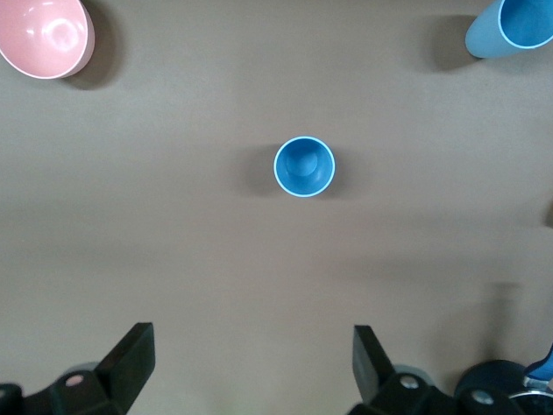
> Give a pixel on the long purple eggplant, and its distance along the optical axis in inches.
long purple eggplant not visible
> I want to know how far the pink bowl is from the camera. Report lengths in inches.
19.7
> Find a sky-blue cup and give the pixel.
(304,166)
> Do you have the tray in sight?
no
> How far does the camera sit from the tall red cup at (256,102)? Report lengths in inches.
no tall red cup in this image
